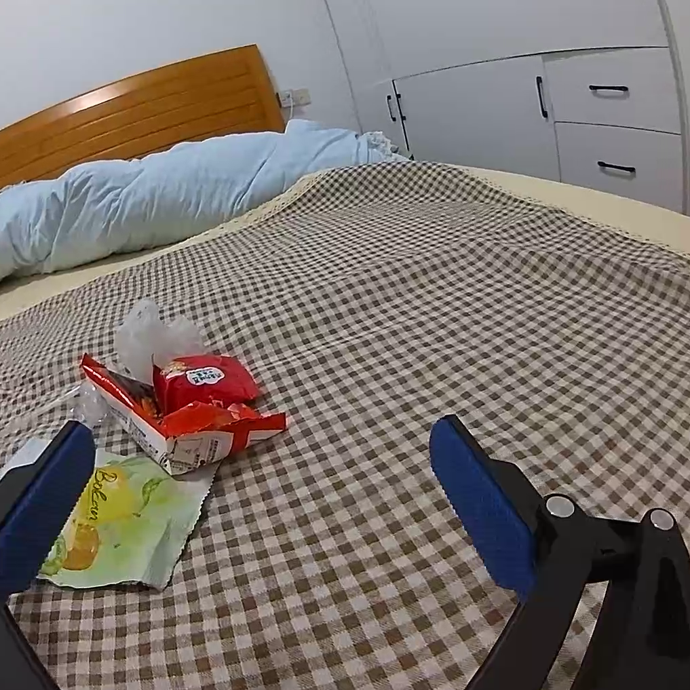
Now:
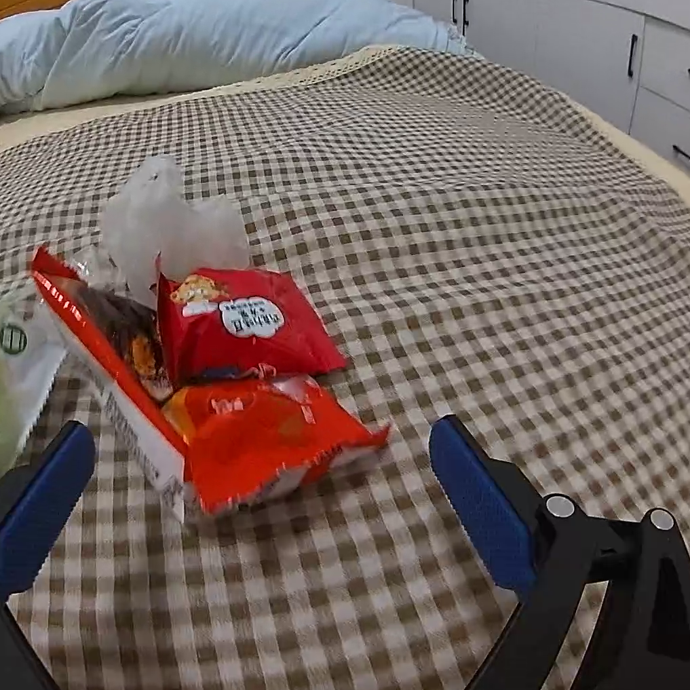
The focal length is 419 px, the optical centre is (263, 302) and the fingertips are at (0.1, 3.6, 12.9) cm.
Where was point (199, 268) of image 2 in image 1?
[175, 358]
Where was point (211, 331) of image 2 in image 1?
[182, 384]
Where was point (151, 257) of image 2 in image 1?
[148, 359]
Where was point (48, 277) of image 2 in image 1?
[90, 367]
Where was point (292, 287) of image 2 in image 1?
[234, 362]
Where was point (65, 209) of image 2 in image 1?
[90, 344]
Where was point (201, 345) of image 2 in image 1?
[177, 393]
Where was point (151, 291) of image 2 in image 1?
[150, 377]
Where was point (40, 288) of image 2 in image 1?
[87, 373]
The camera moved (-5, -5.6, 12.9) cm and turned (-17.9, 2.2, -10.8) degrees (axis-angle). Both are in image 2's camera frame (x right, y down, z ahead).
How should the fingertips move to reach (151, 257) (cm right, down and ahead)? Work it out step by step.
In image 1: (148, 359)
Lens distortion: small
With the camera's turn undone = (148, 359) rotated by (17.9, -2.2, 10.8) degrees = (132, 203)
Disparity in y = 203 - 257 = -54 px
Pixels from centre = 203 - 302 = -99 px
Depth = (focal length * move down - pixels from centre * move ahead) / disparity = (419 * (-5.6) - (-99) * 12.9) / (-54) = (-2346.4 - (-1277.1)) / (-54) = -1069.3 / (-54) = 19.8 cm
Right of the camera = (x - centre x) * depth / focal length = (151 - 263) * 19.8 / 419 = -5.3 cm
Down from the camera = (y - centre y) * depth / focal length = (257 - 302) * 19.8 / 419 = -2.1 cm
From the fingertips = (right, down, depth) - fingertips = (-5.3, -2.1, 19.8) - (0.1, 3.6, 12.9) = (-5.4, -5.7, 6.9) cm
Between the fingers? no
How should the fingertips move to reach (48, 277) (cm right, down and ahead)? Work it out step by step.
In image 1: (90, 367)
Lens distortion: too large to triangulate
Depth: about 15.1 cm
Right of the camera: about -8.5 cm
Down from the camera: about -1.0 cm
From the fingertips = (right, down, depth) - fingertips = (-8.5, -1.0, 15.1) - (0.1, 3.6, 12.9) = (-8.6, -4.6, 2.2) cm
Between the fingers? no
